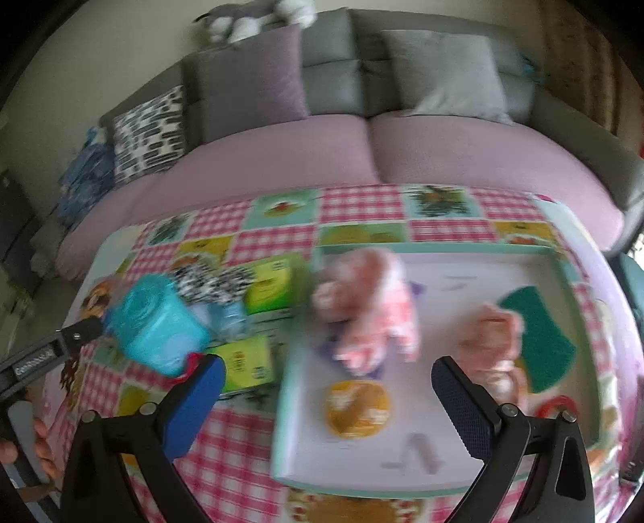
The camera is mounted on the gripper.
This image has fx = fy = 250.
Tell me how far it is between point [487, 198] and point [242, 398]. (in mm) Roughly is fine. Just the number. 424
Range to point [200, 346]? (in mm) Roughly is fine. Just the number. 233
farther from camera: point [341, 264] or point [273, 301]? point [273, 301]
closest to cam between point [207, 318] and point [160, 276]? point [160, 276]
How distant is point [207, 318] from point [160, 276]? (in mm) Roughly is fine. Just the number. 71
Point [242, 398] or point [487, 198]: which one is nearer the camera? point [242, 398]
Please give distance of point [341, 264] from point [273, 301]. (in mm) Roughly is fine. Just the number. 81
